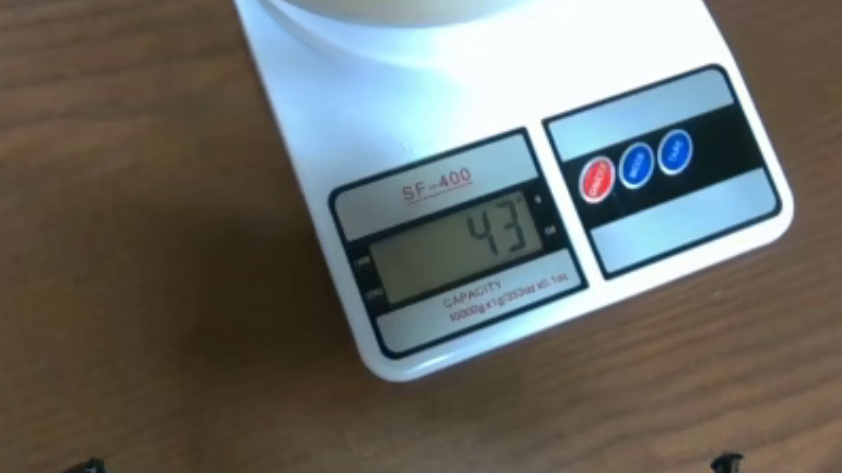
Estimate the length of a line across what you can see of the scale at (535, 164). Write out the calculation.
Real size ≈ 15.1 cm
Opposite edges: (298, 178), (717, 27)
Size in pixels = sqrt((717 - 298)^2 + (178 - 27)^2) = 445 px
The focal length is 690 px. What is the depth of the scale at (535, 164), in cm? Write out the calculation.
Distance from the camera = focal length * real size / size in pixels = 690 * 15.1 / 445 = 23.4 cm
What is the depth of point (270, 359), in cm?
21.9
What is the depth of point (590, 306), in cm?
21.7
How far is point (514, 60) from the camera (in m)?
0.23
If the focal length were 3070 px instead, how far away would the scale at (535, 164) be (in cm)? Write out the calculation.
Distance from the camera = focal length * real size / size in pixels = 3070 * 15.1 / 445 = 104.2 cm
